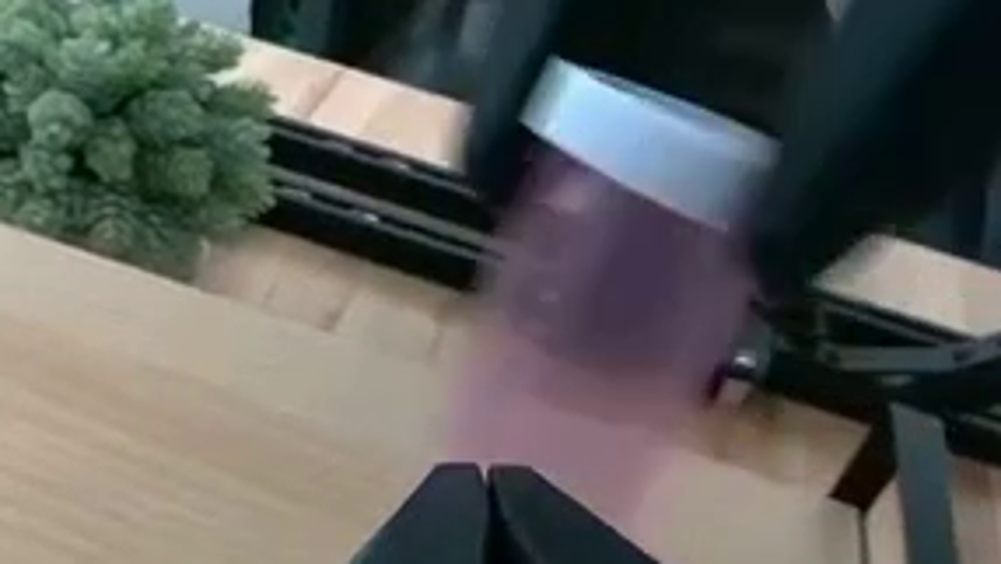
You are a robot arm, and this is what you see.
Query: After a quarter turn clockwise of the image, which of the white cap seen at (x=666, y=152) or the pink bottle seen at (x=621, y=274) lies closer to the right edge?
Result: The white cap.
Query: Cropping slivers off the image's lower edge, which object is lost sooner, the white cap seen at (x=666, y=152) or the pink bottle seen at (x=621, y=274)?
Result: The pink bottle.
